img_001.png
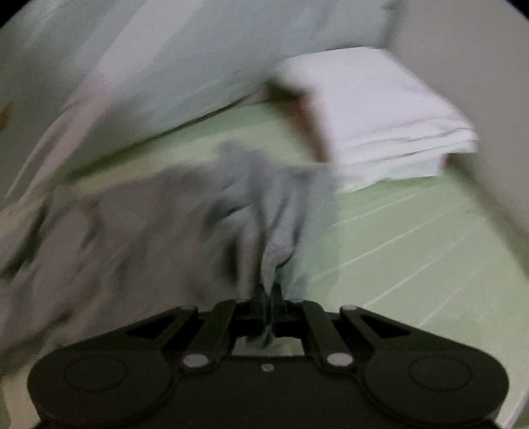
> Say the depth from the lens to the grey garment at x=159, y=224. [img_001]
22.1 centimetres
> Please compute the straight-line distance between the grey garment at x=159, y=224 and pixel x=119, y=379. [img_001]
19.7 centimetres
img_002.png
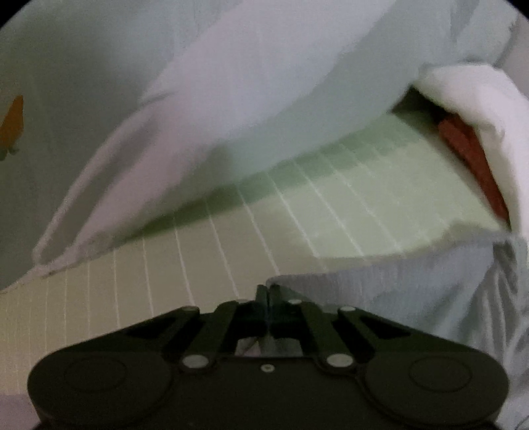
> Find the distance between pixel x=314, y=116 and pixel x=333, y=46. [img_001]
21.6 centimetres
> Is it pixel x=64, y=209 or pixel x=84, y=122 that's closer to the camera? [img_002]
pixel x=84, y=122
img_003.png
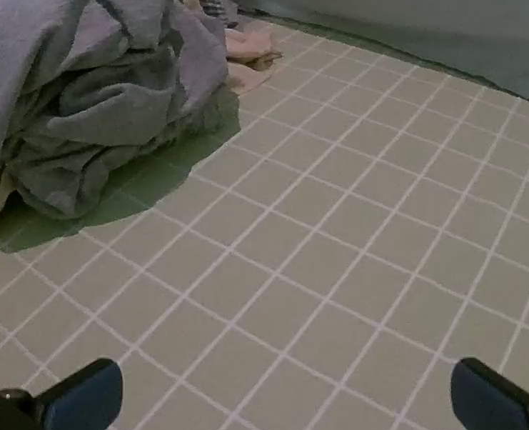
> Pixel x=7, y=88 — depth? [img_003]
31.0 centimetres
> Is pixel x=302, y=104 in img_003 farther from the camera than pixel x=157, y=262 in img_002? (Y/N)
Y
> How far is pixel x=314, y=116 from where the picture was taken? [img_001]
31.7 centimetres
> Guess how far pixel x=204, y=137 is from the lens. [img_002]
18.4 centimetres
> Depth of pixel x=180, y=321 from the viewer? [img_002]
7.6 centimetres
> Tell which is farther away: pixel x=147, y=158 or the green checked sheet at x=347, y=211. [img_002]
the green checked sheet at x=347, y=211
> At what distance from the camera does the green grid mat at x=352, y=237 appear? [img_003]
35.3 centimetres
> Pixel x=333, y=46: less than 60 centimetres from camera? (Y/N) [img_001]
Y
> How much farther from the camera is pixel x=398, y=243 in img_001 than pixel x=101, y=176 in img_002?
6.3 centimetres
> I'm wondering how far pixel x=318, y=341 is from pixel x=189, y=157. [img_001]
33.0 centimetres
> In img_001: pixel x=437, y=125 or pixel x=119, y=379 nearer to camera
pixel x=119, y=379
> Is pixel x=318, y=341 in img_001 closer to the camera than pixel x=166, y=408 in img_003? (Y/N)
Y
